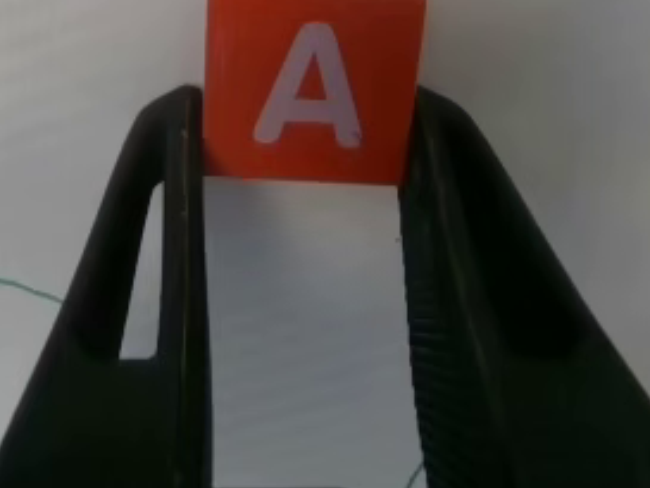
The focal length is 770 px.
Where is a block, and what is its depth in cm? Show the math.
Pixel: (315, 29)
Edges: (206, 70), (416, 80)
Span in the image = sqrt((416 - 206)^2 + (80 - 70)^2) = 210 px
Actual span ≈ 2.8 cm
Distance = focal length * actual span / span in the image = 770 * 2.8 / 210 = 10.3 cm
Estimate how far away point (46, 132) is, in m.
0.120
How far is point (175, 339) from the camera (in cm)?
8.1
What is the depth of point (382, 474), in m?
0.140
